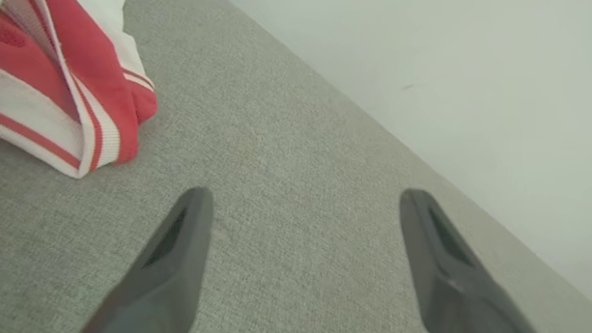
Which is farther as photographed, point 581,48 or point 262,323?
point 581,48

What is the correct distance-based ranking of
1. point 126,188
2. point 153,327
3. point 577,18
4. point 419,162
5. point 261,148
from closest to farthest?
point 153,327 < point 126,188 < point 261,148 < point 419,162 < point 577,18

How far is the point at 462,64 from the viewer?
603mm

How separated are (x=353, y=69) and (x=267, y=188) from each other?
396 mm

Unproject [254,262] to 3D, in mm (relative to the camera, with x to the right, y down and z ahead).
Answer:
(-19, 45, 219)

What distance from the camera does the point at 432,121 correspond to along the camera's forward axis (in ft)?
2.143

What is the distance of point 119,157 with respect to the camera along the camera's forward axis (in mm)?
195

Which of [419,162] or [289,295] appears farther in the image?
[419,162]

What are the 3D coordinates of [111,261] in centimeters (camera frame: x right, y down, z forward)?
(-6.9, 3.6, 17.3)

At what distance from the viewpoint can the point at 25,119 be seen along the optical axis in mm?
166

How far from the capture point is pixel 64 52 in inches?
7.17

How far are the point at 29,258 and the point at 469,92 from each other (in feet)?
1.914

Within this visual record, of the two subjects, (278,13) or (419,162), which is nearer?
(419,162)

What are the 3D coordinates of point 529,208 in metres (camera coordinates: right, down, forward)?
(0.367, 0.067, 0.730)

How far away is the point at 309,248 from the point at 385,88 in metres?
0.422

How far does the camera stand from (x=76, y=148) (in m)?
0.181

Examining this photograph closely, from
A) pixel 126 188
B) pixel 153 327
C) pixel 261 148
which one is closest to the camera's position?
pixel 153 327

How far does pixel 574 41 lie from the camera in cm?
57.7

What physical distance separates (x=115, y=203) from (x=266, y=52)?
21.4cm

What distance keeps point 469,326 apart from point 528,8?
0.583 meters

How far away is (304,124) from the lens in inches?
13.04

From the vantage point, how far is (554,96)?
0.620 metres

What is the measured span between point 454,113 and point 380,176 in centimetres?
32.5
